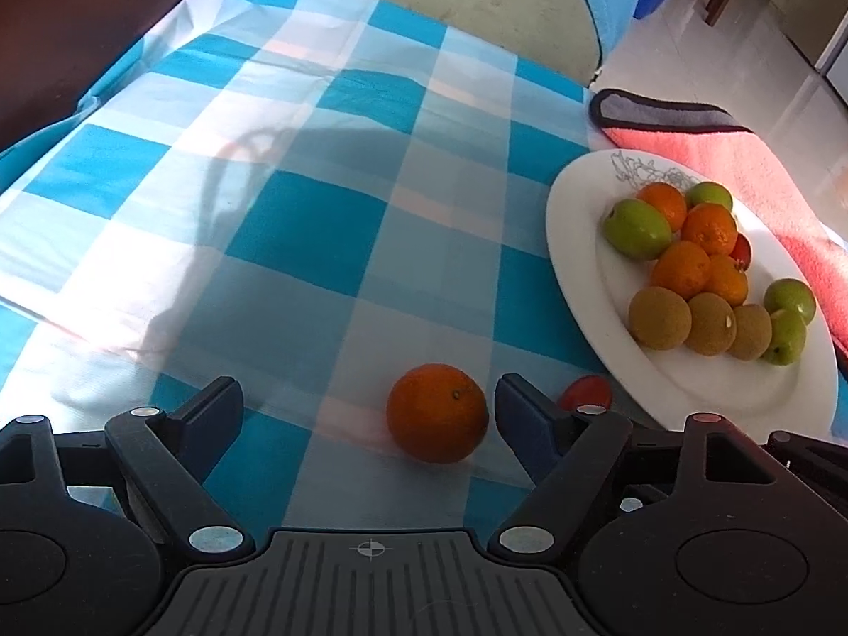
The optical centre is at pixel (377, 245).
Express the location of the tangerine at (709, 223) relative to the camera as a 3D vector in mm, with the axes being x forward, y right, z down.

[241, 178, -18]

